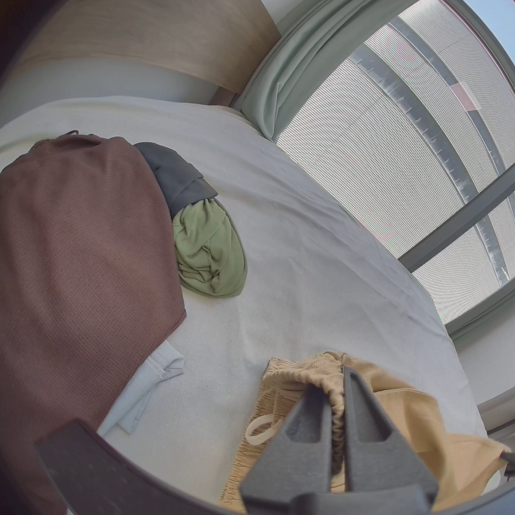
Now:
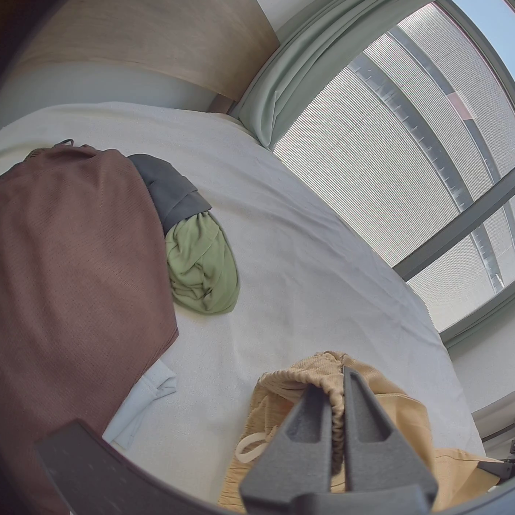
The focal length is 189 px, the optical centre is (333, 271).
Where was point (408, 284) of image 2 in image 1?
[414, 275]
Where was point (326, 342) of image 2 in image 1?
[333, 328]
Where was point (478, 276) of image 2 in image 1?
[483, 269]
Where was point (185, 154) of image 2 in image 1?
[190, 144]
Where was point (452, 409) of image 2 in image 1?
[458, 400]
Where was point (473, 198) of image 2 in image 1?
[478, 190]
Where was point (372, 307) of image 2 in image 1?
[378, 296]
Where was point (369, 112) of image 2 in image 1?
[372, 103]
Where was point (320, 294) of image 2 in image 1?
[327, 281]
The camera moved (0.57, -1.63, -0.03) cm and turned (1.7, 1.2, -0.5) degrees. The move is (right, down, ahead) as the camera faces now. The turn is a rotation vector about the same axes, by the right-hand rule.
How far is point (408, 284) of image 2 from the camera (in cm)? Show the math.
In image 1: (414, 275)
Lens distortion: small
With the camera's turn undone = (414, 275) rotated by (-1.7, -1.2, 0.5) degrees = (409, 281)
Parallax in y = 281 − 284 = -3 px, too small to triangulate
Estimated depth ≈ 150.4 cm
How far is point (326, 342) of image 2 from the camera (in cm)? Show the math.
In image 1: (333, 328)
Lens distortion: small
With the camera's turn undone = (333, 328) rotated by (-1.7, -1.2, 0.5) degrees = (328, 334)
Parallax in y = 334 − 342 = -8 px, too small to triangulate
Estimated depth ≈ 32.7 cm
